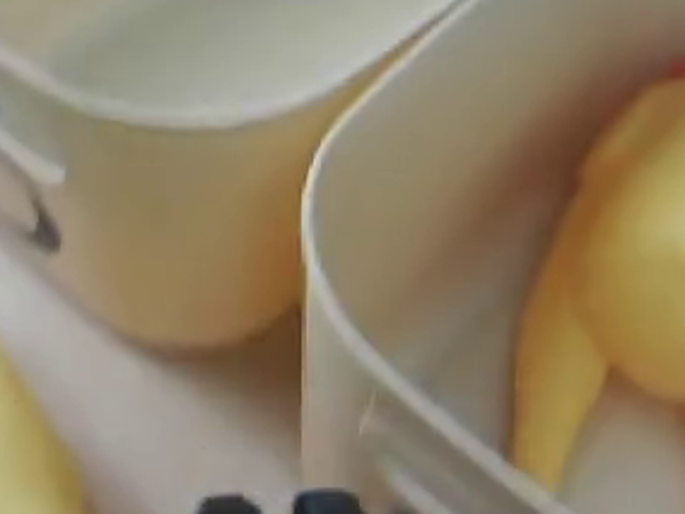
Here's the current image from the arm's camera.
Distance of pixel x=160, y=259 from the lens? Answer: 32.2 cm
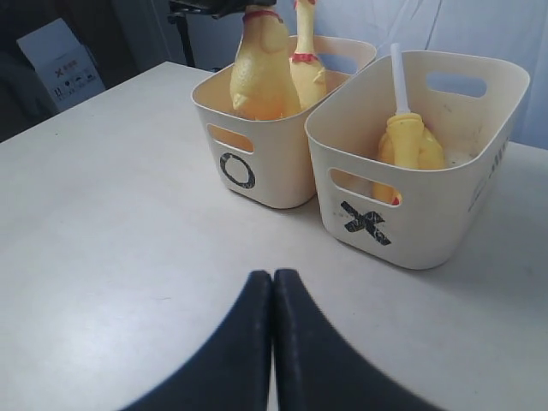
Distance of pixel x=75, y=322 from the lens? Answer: 46.2 cm
